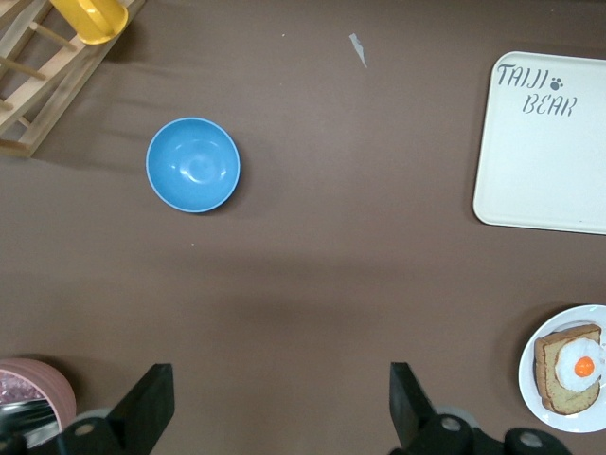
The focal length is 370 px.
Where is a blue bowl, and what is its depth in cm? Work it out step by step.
Location: (192, 163)
Edges: (146, 165), (240, 165)
Span in the image = 240 - 146 = 94 px
Actual span ~ 13.6 cm
Depth = focal length * actual span / span in the image = 370 * 13.6 / 94 = 53.5 cm
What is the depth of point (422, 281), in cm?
60.6
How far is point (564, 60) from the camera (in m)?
0.560
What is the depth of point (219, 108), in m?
0.566
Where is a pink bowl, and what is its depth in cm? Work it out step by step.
Location: (44, 378)
Edges: (15, 358), (75, 415)
Span in the image = sqrt((75 - 15)**2 + (415 - 358)**2) = 83 px
Actual span ~ 12.9 cm
Depth = focal length * actual span / span in the image = 370 * 12.9 / 83 = 57.5 cm
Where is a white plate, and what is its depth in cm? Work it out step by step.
Location: (542, 168)
Edges: (538, 227), (553, 55)
Span in the image = sqrt((553 - 538)**2 + (227 - 55)**2) = 173 px
Actual span ~ 26.6 cm
Depth = focal length * actual span / span in the image = 370 * 26.6 / 173 = 56.9 cm
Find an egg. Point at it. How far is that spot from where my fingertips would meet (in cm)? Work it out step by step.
Where the fingertips would meet: pixel (283, 370), depth ~ 16.4 cm
Egg: pixel (579, 365), depth ~ 58.9 cm
Forward = object depth - fingertip depth = 58.9 - 16.4 = 42.5 cm
Right of the fingertips ~ 45.4 cm
Down from the fingertips ~ 15.4 cm
Total distance = sqrt(forward**2 + right**2 + down**2) = sqrt(42.5**2 + 45.4**2 + 15.4**2) = 64.1 cm
